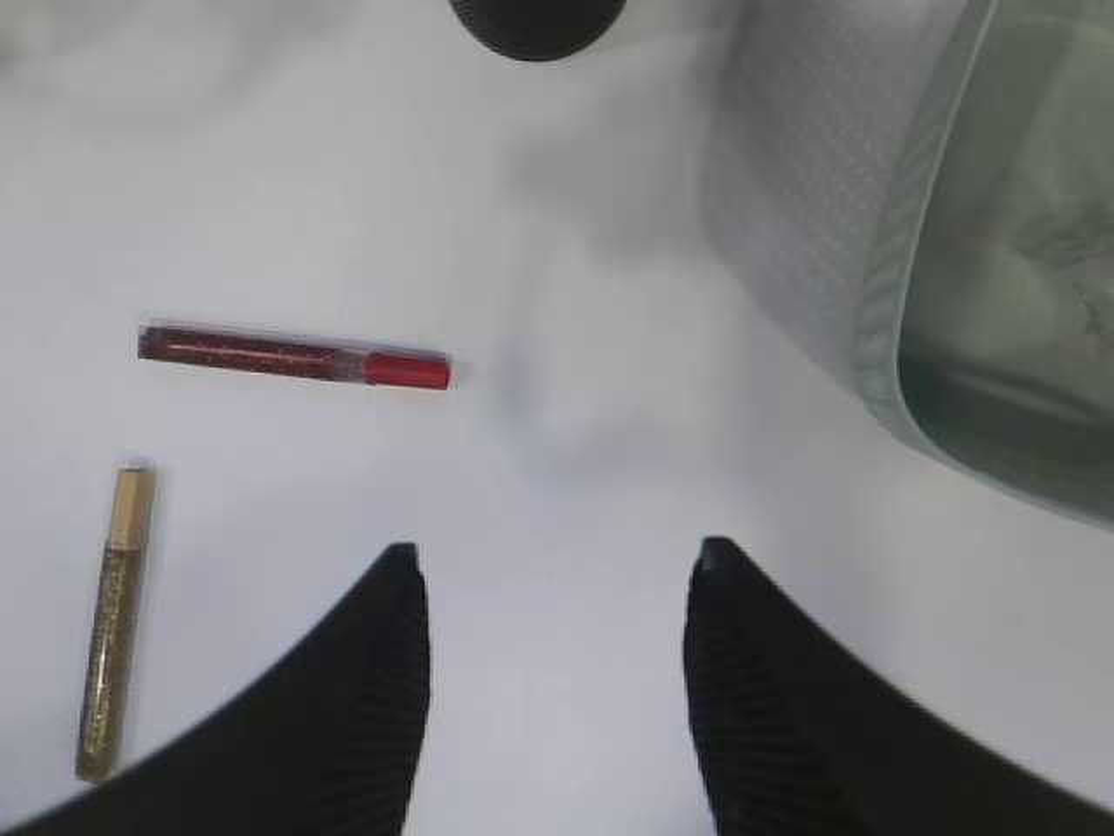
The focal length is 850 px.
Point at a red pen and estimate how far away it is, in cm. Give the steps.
Location: (268, 356)
Opposite edges: (139, 341), (449, 375)
Apparent size = √((449 − 139)² + (375 − 341)²) = 312 px
Physical size ≈ 12.8 cm
Depth = focal length × physical size ÷ apparent size = 850 × 12.8 ÷ 312 = 34.9 cm
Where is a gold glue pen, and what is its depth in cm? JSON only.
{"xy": [122, 566], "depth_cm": 35.4}
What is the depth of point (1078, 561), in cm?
33.7
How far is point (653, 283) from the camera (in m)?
0.350
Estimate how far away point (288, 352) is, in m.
0.351
